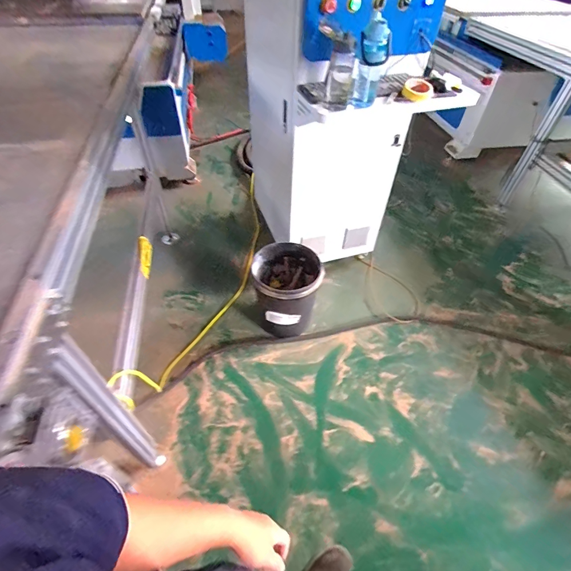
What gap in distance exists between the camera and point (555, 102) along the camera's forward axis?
5.742ft

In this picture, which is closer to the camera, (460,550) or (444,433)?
(460,550)

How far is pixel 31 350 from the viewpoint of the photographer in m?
0.599

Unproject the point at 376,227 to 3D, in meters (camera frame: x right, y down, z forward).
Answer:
(0.469, -0.301, 1.741)

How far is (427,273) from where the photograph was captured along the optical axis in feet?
6.335

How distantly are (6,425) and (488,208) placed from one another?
9.198 feet

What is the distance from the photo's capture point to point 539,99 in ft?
7.107

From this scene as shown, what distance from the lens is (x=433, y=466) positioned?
4.096 ft

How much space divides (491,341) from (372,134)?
1084 millimetres

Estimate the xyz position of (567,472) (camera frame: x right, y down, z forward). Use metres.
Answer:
(1.012, 0.673, 1.208)

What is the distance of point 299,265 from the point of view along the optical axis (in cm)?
160.1

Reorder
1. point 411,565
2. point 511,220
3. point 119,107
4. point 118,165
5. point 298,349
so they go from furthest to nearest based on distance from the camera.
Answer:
point 511,220, point 118,165, point 298,349, point 119,107, point 411,565

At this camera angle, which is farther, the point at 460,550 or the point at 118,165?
the point at 118,165

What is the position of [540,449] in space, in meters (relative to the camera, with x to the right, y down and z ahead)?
(0.968, 0.623, 1.277)

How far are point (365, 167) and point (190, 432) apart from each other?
4.424 feet

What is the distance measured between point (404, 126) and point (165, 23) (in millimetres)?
1920

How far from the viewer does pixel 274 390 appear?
1456mm

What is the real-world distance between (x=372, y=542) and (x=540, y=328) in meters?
1.250

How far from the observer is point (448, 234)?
2207 millimetres

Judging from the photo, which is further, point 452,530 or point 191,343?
point 191,343

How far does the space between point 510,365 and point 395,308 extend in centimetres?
55.5

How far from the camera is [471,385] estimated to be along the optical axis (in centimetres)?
145.2

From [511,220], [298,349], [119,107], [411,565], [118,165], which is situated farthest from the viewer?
[511,220]
